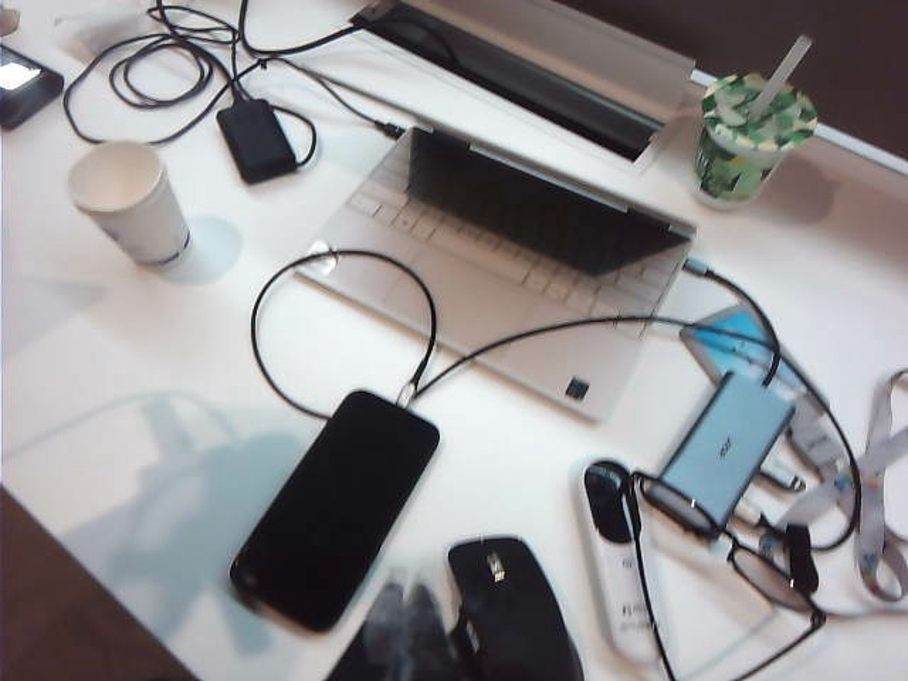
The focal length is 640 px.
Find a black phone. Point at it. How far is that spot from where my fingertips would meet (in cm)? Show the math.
Where the fingertips would meet: at (401, 589), depth ≈ 9.6 cm
Black phone: at (336, 504), depth ≈ 45.3 cm
Forward = object depth - fingertip depth = 45.3 - 9.6 = 35.7 cm
Right of the fingertips ≈ -7.9 cm
Down from the fingertips ≈ 7.9 cm
Total distance = √(forward² + right² + down²) = √(35.7² + (-7.9)² + 7.9²) = 37.4 cm
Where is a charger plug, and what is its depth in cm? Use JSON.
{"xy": [410, 399], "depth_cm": 49.8}
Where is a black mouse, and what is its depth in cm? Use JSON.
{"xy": [512, 609], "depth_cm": 39.0}
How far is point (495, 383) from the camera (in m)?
0.510
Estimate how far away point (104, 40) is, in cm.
71.9
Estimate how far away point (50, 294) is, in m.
0.551
